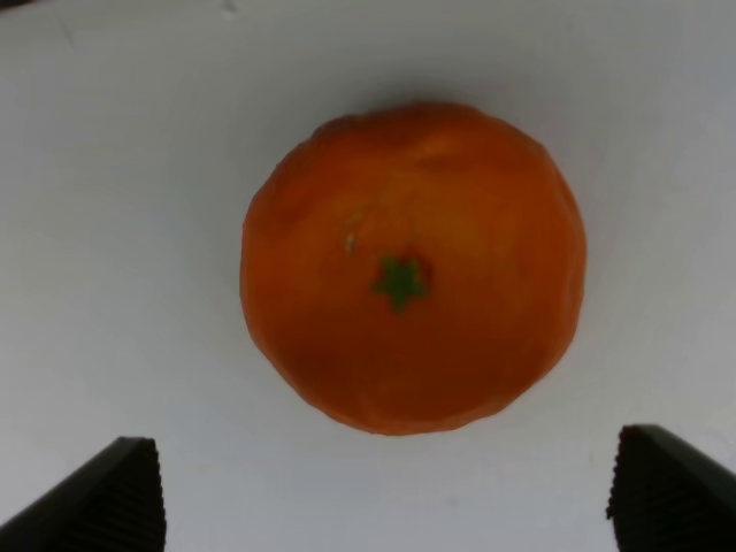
Q1. the depth at the mandarin @ (413, 267)?
(1) 13.1 cm
(2) 7.5 cm
A1. (1) 13.1 cm

Q2. For this image, determine the depth of the spot at pixel (396, 211).
(1) 26.3 cm
(2) 13.0 cm
(3) 53.1 cm
A2. (2) 13.0 cm

Q3. Work out how far the spot at pixel (492, 242) is from the camera's viewpoint.
(1) 5.9 cm
(2) 13.1 cm
(3) 19.5 cm
(4) 8.8 cm
A3. (2) 13.1 cm

Q4. I want to know how far the spot at pixel (86, 40) is from the camera.
(1) 37.1 cm
(2) 9.1 cm
(3) 18.4 cm
(4) 74.8 cm
A4. (3) 18.4 cm

Q5. The spot at pixel (424, 58) is how far from the camera?
(1) 3.3 cm
(2) 10.2 cm
(3) 5.8 cm
(4) 18.0 cm
A5. (4) 18.0 cm

Q6. How far is the spot at pixel (183, 97) from me, looking through this camera?
(1) 2.8 cm
(2) 9.9 cm
(3) 5.3 cm
(4) 18.5 cm
A6. (4) 18.5 cm

Q7. Distance of the spot at pixel (553, 432) from camera < 30 cm?
(1) Yes
(2) No
A7. (1) Yes

